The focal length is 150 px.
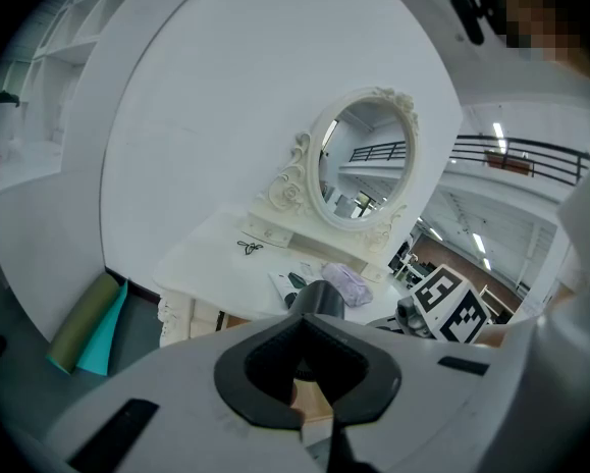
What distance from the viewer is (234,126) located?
0.493m

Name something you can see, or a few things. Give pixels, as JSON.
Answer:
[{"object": "dryer", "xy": [322, 298]}]

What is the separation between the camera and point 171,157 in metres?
0.489

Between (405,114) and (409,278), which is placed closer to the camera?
(405,114)

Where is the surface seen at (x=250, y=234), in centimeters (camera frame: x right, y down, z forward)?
(-15.4, -0.6, 51.7)

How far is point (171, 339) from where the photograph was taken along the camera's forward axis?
30.0 centimetres

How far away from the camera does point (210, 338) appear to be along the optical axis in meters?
0.068

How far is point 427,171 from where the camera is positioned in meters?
0.647

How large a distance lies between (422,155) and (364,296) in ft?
2.504

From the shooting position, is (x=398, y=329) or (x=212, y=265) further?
(x=212, y=265)

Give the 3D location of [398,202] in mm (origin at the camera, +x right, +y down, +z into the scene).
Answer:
(513, -173, 668)

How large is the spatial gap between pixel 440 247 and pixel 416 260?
1.150 m

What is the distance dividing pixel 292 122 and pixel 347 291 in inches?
24.54

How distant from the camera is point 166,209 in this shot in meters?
0.561

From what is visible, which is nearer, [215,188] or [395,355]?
[395,355]

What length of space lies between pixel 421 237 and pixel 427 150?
6.815 m

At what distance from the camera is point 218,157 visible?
52.8 cm

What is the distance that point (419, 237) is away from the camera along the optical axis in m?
5.579
